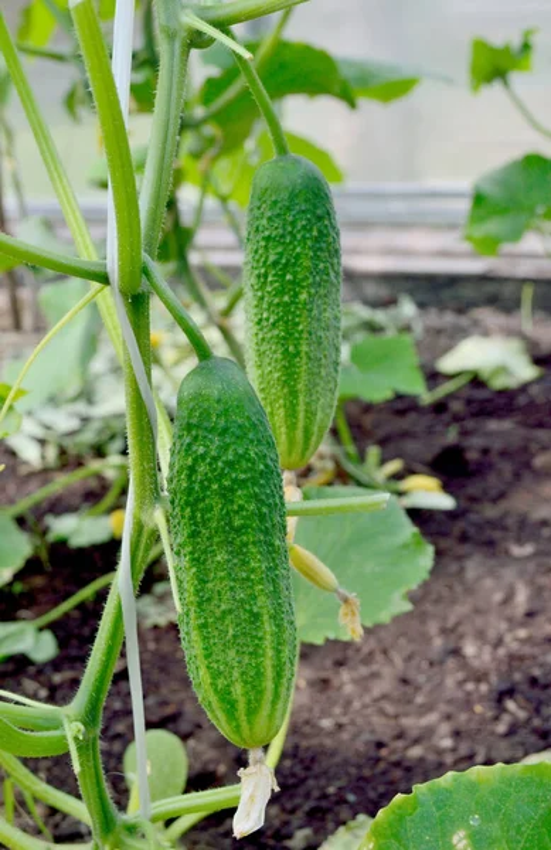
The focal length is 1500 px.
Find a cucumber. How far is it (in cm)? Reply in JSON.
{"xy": [231, 556], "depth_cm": 41.7}
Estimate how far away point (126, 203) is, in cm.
40.7
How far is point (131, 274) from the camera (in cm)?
41.6
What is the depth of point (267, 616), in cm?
42.2
